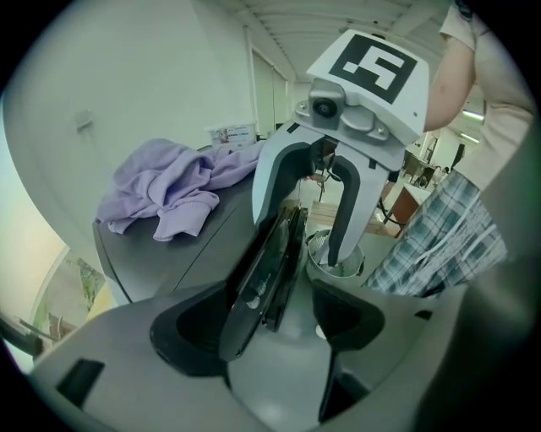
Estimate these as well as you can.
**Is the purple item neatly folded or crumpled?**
Crumpled in a loose heap

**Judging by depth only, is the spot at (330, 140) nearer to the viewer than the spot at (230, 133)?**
Yep.

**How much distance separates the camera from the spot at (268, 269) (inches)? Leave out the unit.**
6.2

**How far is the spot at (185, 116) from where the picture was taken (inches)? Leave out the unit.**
27.3

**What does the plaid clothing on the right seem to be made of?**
Woven fabric

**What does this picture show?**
A wide-angle view from a gripper shows another white and black gripper with a square marker on top, a purple cloth on a dark surface, and a person in plaid clothing on the right.

